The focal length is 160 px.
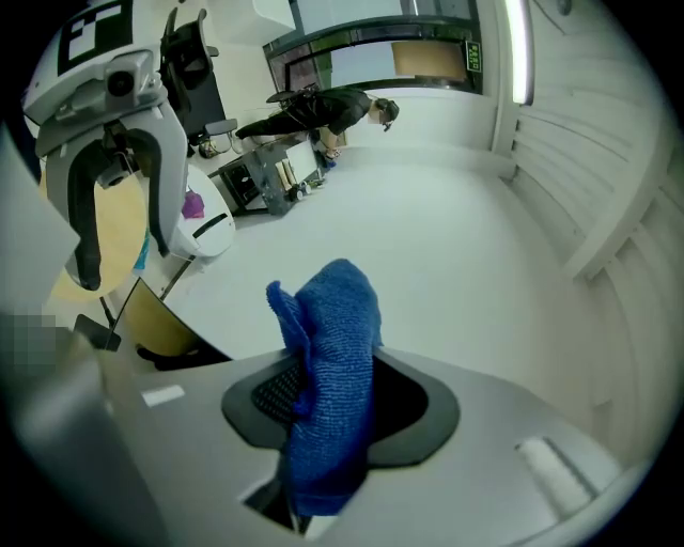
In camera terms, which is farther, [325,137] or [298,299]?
[325,137]

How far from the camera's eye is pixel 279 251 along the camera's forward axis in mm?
955

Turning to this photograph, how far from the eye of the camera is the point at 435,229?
881 millimetres

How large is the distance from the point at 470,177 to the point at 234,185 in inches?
86.37

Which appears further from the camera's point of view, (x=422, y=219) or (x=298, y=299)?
(x=422, y=219)

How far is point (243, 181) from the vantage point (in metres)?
1.172

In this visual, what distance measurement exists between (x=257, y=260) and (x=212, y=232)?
0.421 m

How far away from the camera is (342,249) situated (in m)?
0.893

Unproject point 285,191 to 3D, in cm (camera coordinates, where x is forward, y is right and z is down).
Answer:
(113.8, -43.9, -58.7)

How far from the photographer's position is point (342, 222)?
1.031 metres

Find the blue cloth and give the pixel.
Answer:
(326,394)

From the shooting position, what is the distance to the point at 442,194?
1086 millimetres

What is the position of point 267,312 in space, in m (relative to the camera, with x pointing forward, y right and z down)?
(0.721, -0.362, 0.215)

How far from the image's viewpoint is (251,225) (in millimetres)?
1179

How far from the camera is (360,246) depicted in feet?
2.900

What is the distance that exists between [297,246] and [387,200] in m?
0.725

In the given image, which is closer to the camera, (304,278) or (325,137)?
(304,278)

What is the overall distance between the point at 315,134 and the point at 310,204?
807mm
